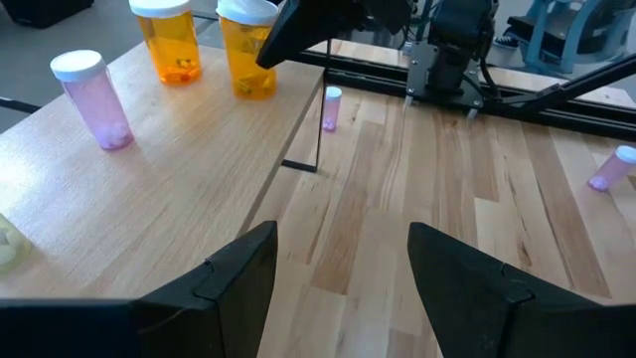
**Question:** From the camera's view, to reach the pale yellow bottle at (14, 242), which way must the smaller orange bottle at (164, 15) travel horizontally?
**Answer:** Left.

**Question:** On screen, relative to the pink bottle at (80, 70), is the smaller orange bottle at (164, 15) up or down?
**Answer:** Up.

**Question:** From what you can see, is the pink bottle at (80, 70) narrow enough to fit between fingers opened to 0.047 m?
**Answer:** Yes.

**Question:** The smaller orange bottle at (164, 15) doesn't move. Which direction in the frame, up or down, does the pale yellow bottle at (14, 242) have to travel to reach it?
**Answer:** Up.

